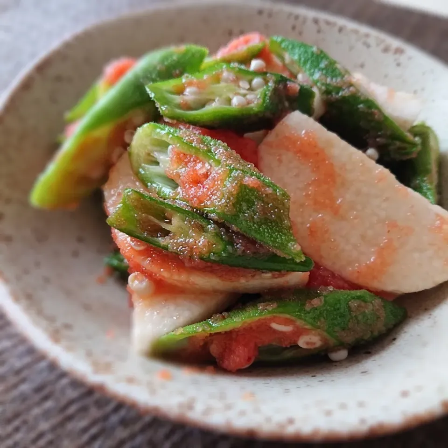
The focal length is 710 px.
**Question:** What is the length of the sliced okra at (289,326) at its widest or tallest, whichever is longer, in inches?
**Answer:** 1.7 inches.

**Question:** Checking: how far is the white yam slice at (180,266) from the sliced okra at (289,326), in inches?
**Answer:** 0.9 inches.

